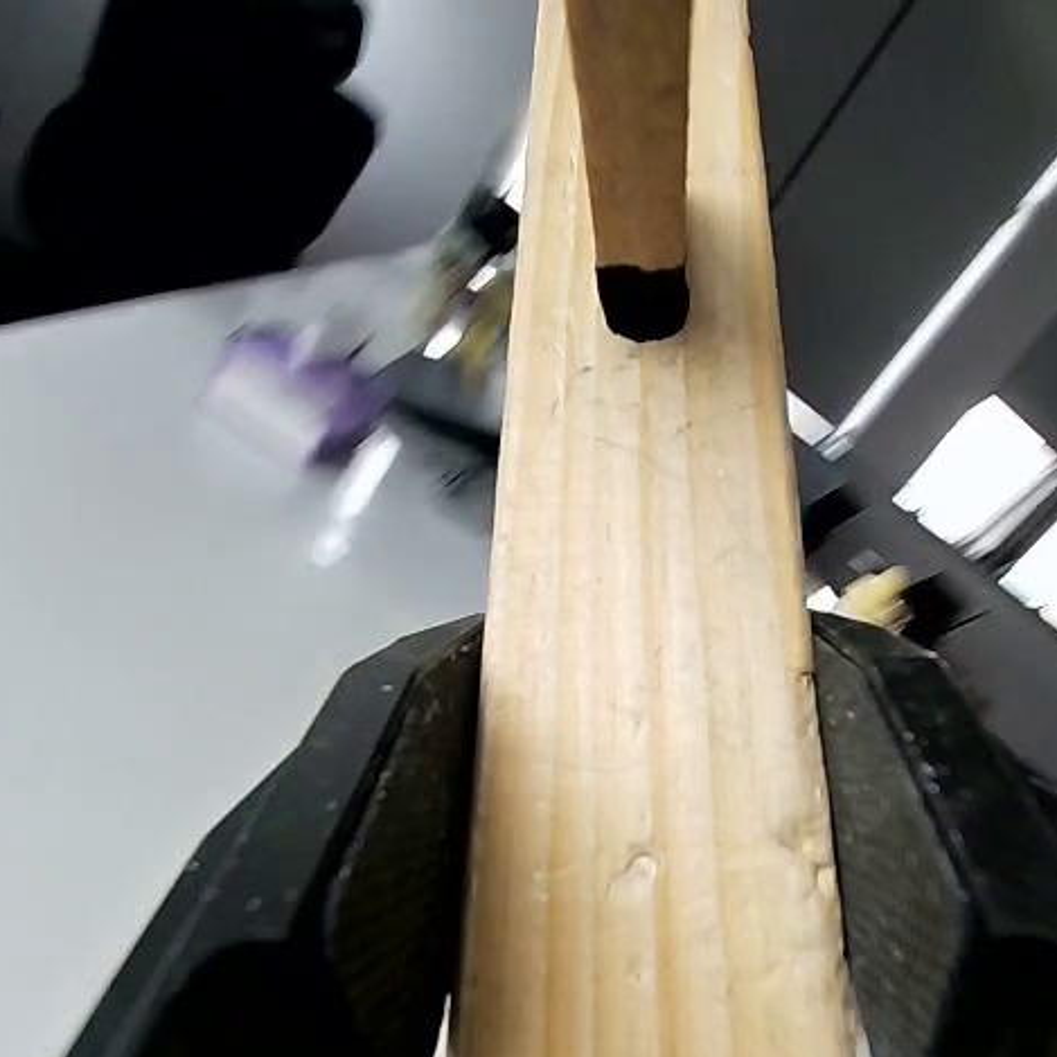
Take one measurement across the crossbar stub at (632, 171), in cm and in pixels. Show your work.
Actual size ~ 1.1 cm
Opposite edges: (587, 171), (686, 171)
Apparent size = 686 - 587 = 99 px
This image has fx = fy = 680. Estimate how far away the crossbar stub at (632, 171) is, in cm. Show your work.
Depth = focal length * actual size / apparent size = 680 * 1.1 / 99 = 7.6 cm
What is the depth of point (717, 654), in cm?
8.4
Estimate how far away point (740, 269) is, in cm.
10.3
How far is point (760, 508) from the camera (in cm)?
9.1
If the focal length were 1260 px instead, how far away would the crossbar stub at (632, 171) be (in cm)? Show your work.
Depth = focal length * actual size / apparent size = 1260 * 1.1 / 99 = 14.0 cm
